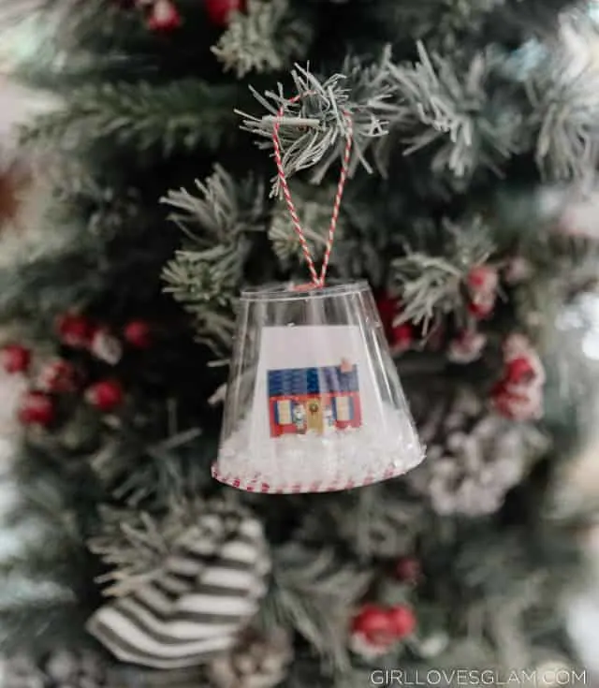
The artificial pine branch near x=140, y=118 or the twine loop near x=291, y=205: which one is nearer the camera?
the twine loop

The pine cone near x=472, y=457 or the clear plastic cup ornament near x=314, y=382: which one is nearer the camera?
the clear plastic cup ornament

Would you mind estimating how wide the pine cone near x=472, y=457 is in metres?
~0.054 m

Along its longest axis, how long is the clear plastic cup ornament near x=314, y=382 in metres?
~0.141 m

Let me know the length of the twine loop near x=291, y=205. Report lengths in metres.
~0.067 m

